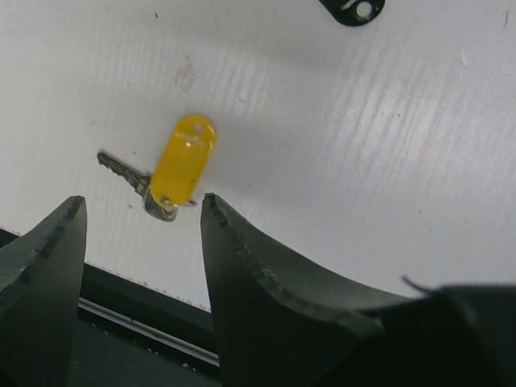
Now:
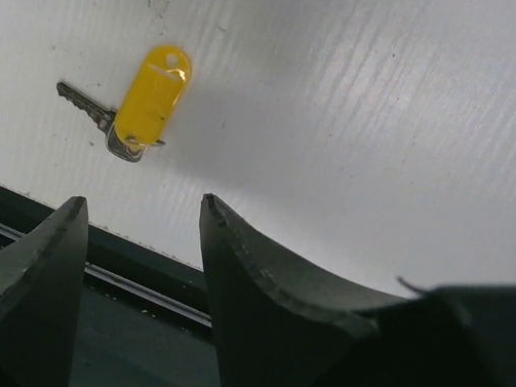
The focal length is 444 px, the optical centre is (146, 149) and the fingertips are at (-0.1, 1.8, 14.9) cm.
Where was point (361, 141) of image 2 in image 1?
[378, 193]
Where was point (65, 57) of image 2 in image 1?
[104, 130]
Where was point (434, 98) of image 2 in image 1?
[441, 152]
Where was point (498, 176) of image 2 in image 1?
[513, 222]
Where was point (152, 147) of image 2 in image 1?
[185, 207]
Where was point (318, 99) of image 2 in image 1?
[334, 157]
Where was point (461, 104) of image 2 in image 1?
[467, 156]
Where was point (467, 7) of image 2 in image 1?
[460, 70]
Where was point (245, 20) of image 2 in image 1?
[261, 90]
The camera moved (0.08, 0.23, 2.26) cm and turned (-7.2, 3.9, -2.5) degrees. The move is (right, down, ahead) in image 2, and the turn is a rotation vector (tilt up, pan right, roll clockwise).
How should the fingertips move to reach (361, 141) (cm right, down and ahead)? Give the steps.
Same point in image 1: (378, 193)
Lens distortion: small
With the camera's turn undone = (378, 193) rotated by (7.2, -3.9, 2.5) degrees = (339, 146)
Shift in x = 339 - 361 = -22 px
Pixels from centre = 339 - 146 = 193 px
Depth = (focal length × move right - pixels from centre × move ahead) / shift = (444 × 0.08 - 193 × 2.26) / (-22) = (35.52 - 436.18) / (-22) = -400.66 / (-22) = 18.2 cm
Right of the camera = (x - centre x) × depth / focal length = (361 - 146) × 18.2 / 444 = 8.8 cm
Down from the camera = (y - centre y) × depth / focal length = (141 - 149) × 18.2 / 444 = -0.3 cm
Offset = (right, down, depth) - fingertips = (8.8, -0.3, 18.2) - (-0.1, 1.8, 14.9) = (8.9, -2.1, 3.3) cm
Is that point where the fingertips would close? no
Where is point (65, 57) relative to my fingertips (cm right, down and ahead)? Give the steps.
Same point in image 1: (104, 130)
Lens distortion: small
With the camera's turn undone = (104, 130) rotated by (7.2, -3.9, 2.5) degrees = (75, 71)
Shift in y = 71 - 57 = 14 px
Pixels from centre = 71 - 149 = -78 px
Depth = (focal length × move down - pixels from centre × move ahead) / shift = (444 × 0.23 - (-78) × 2.26) / 14 = (102.12 - (-176.28)) / 14 = 278.4 / 14 = 19.9 cm
Right of the camera = (x - centre x) × depth / focal length = (65 - 146) × 19.9 / 444 = -3.6 cm
Down from the camera = (y - centre y) × depth / focal length = (57 - 149) × 19.9 / 444 = -4.1 cm
Offset = (right, down, depth) - fingertips = (-3.6, -4.1, 19.9) - (-0.1, 1.8, 14.9) = (-3.5, -5.9, 5.0) cm
Is that point where the fingertips would close? no
